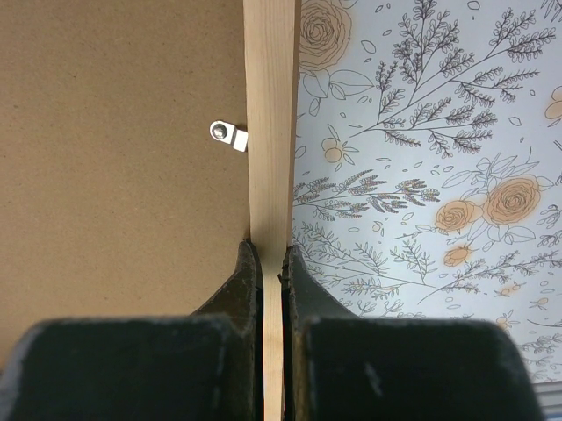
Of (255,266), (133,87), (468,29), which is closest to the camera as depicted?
(255,266)

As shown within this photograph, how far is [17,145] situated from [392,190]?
22.2 centimetres

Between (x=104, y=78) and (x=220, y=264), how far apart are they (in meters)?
0.117

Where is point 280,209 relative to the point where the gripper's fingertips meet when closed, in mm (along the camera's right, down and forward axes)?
(3, -19, -6)

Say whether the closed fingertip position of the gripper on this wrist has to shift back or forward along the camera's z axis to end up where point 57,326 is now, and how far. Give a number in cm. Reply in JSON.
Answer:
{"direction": "back", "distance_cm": 11.6}

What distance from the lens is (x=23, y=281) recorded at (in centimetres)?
21.3

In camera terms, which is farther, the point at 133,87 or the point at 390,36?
the point at 390,36

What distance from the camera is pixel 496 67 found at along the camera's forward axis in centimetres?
19.5

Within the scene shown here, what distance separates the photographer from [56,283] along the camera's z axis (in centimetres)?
21.5

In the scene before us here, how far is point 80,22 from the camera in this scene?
151 mm

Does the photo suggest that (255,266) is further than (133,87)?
No

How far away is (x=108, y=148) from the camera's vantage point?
176 millimetres

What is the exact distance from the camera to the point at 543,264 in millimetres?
277

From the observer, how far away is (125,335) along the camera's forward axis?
33mm

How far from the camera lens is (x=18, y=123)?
17.0cm

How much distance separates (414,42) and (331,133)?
0.217 feet

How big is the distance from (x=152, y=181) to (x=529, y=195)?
25.3cm

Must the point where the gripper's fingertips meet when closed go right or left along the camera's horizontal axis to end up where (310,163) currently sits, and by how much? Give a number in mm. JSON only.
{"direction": "right", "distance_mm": 22}

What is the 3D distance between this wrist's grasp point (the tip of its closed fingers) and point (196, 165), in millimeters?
67

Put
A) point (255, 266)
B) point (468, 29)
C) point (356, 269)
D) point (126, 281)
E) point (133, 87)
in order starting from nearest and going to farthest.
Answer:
point (255, 266)
point (133, 87)
point (468, 29)
point (126, 281)
point (356, 269)

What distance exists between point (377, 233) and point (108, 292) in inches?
7.40

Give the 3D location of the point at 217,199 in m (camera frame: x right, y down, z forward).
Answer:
(-0.034, -0.007, 0.190)

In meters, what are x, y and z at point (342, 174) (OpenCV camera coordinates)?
(0.042, -0.025, 0.227)

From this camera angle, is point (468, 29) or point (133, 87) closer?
point (133, 87)

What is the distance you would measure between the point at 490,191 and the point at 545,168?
3.7 centimetres

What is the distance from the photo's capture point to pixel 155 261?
8.19 inches

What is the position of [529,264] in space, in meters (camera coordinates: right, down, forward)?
(0.203, 0.043, 0.276)
